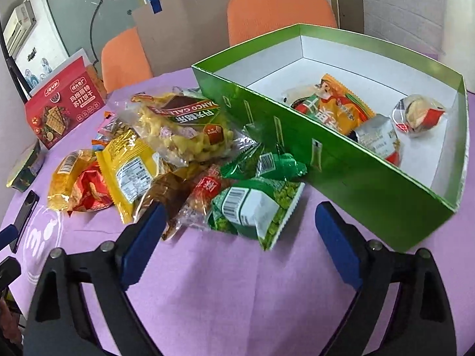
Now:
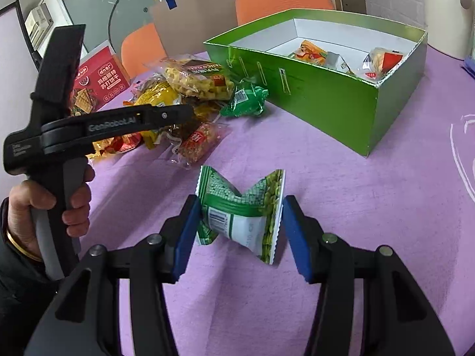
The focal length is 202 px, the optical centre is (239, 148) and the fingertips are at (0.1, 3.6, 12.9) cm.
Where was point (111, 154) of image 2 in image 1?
[81, 212]
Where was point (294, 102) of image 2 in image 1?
[323, 179]
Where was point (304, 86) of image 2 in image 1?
[348, 172]
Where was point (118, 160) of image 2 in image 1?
[89, 219]
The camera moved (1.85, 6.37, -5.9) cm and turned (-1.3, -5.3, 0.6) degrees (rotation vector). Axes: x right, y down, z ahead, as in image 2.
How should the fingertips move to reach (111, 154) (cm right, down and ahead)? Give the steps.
Match in image 1: (81, 212)
Lens distortion: too large to triangulate
Estimated depth: about 27.4 cm
Right of the camera: about -20.3 cm
Down from the camera: about 0.9 cm
Offset = (right, down, depth) - fingertips = (-20.3, 0.9, 27.4) - (0.1, 3.6, 12.9) = (-20.4, -2.7, 14.5) cm
Would the fingertips close on that exact spot? no
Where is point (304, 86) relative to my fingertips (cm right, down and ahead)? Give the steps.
Match in image 1: (348, 172)
Lens distortion: too large to triangulate
Estimated depth: about 15.9 cm
Right of the camera: about 5.5 cm
Down from the camera: about -5.3 cm
Offset = (right, down, depth) - fingertips = (5.5, -5.3, 15.9) - (0.1, 3.6, 12.9) = (5.4, -8.9, 3.0) cm
Would the fingertips close on that exact spot? no
